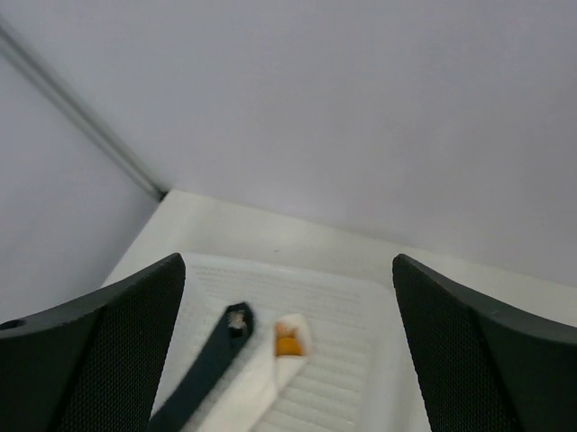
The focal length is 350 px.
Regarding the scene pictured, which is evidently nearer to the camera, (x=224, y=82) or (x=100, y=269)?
(x=224, y=82)

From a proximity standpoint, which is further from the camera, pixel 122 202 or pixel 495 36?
pixel 122 202

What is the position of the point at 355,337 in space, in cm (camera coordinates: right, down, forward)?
(8.2, 15.6, 45.9)

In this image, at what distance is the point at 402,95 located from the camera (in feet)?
1.03

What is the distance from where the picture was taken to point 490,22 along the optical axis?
233 millimetres

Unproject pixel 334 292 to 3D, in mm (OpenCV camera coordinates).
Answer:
(52, 91, 432)

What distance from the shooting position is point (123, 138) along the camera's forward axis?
667mm

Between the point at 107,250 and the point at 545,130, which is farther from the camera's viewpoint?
the point at 107,250

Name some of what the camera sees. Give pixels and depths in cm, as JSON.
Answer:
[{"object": "napkin roll", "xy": [270, 382], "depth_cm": 44.8}]

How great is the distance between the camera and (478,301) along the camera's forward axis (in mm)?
97

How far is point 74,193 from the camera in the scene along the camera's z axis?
0.66m

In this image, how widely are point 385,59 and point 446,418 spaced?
26.9cm

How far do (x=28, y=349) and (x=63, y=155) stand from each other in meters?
0.69

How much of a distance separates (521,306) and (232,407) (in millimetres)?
379

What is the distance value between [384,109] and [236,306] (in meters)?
0.35

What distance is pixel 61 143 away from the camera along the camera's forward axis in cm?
62.2

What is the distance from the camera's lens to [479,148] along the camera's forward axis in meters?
0.32

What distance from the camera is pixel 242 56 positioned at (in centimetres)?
35.6
